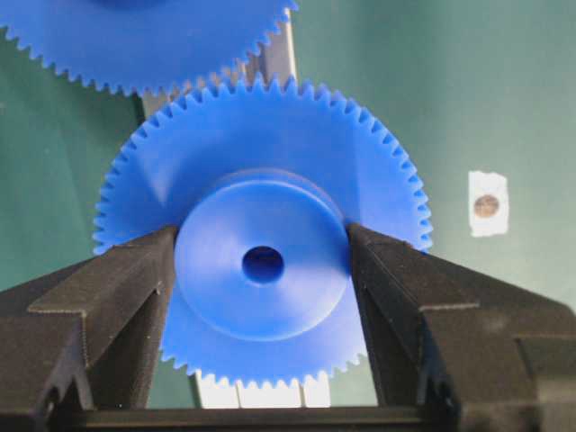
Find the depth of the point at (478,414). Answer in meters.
~0.075 m
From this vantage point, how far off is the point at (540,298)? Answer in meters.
~0.100 m
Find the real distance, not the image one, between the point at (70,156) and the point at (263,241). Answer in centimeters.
~15.0 cm
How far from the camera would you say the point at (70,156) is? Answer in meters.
~0.264 m
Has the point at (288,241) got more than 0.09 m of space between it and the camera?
yes
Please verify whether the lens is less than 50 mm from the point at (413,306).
no
